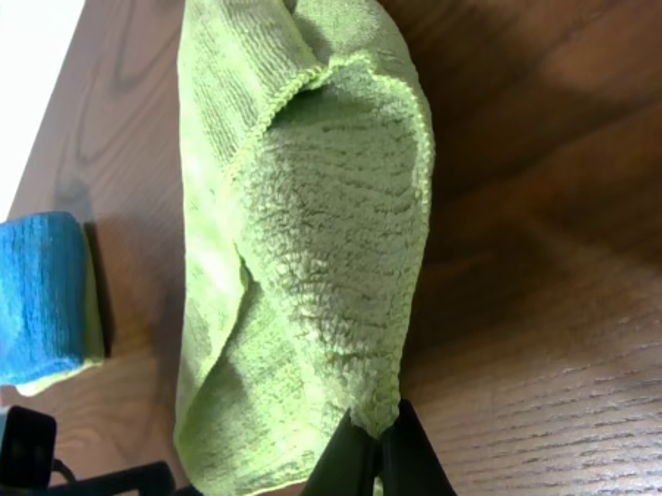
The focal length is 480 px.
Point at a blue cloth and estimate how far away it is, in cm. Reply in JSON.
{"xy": [19, 345], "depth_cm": 38.4}
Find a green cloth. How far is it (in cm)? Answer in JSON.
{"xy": [307, 131], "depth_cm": 13.4}
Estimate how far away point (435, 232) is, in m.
0.171
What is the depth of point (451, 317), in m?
0.168
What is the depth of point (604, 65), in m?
0.129
